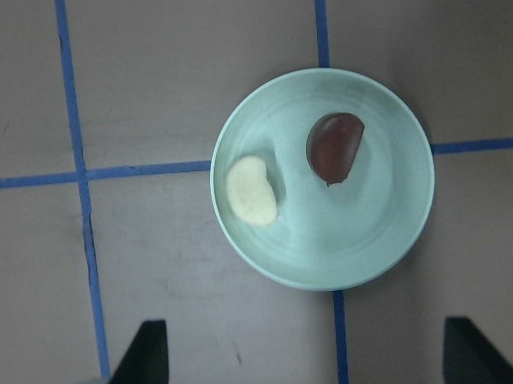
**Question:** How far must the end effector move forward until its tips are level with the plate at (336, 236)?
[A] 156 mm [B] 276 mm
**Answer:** B

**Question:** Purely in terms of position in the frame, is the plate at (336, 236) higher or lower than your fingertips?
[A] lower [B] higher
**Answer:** B

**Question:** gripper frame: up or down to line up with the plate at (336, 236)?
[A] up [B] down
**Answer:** B

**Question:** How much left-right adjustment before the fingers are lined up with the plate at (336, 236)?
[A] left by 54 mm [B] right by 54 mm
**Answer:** B

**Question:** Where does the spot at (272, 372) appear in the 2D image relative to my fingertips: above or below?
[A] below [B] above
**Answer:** A

